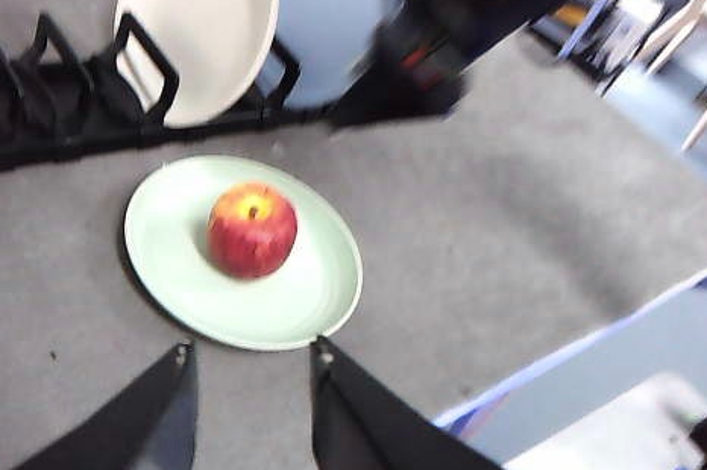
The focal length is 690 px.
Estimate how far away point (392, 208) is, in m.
0.684
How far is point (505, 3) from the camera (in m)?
0.395
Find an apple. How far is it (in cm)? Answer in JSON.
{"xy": [251, 234], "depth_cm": 51.0}
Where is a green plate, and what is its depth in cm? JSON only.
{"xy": [278, 311], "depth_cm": 54.1}
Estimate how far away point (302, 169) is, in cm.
68.1
